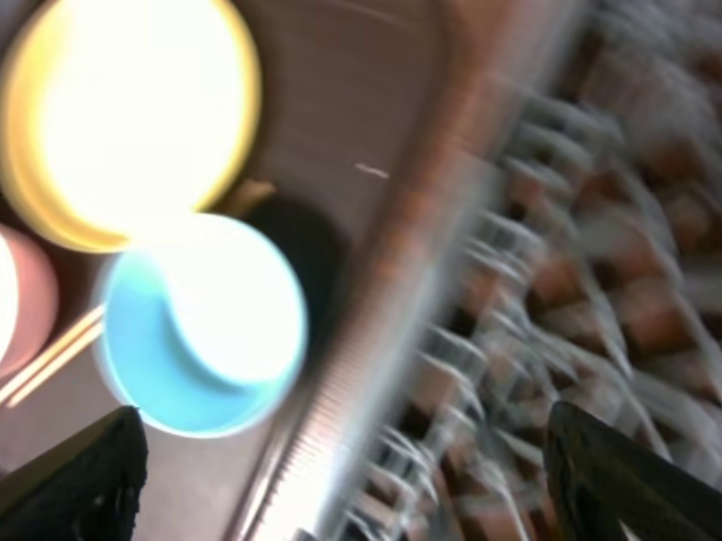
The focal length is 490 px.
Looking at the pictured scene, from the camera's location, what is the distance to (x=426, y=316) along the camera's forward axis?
277mm

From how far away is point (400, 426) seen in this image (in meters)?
0.279

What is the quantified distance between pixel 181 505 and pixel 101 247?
0.174 metres

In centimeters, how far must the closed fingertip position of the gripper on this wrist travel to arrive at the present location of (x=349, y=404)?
19.5

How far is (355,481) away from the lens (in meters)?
0.280

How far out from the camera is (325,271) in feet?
0.961

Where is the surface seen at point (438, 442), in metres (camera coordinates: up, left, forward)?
(-0.093, -0.042, 0.267)

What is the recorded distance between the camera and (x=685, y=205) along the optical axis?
25.2 cm

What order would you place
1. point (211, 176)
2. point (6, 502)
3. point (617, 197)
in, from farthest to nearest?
1. point (211, 176)
2. point (617, 197)
3. point (6, 502)

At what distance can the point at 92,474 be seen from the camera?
0.243ft

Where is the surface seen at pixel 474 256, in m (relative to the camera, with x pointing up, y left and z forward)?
(0.008, -0.062, 0.271)

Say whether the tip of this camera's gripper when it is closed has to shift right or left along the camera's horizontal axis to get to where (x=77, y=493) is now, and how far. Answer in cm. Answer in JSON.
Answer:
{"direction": "left", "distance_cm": 3.7}

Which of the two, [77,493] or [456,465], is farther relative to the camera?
[456,465]

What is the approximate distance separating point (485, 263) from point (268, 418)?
0.158m

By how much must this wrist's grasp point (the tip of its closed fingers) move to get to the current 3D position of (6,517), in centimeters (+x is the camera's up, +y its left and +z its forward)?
(0.4, 3.7, -3.9)

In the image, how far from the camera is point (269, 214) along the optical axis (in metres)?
0.302

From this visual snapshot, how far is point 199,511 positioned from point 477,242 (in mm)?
236

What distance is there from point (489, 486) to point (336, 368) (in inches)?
4.15

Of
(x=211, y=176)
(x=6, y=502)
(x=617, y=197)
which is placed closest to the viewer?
(x=6, y=502)

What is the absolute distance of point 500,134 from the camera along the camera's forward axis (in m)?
0.273

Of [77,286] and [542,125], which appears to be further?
[77,286]

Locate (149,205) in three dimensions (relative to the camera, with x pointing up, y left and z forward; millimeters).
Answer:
(43, 140, 315)

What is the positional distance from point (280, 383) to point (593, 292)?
0.172 metres

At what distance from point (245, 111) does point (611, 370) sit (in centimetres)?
25.0

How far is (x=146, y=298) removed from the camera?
0.281 metres

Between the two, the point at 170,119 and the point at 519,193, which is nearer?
the point at 519,193

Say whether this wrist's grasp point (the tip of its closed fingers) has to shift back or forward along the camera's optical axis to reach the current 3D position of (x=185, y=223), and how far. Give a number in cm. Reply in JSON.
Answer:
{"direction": "forward", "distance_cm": 15.7}
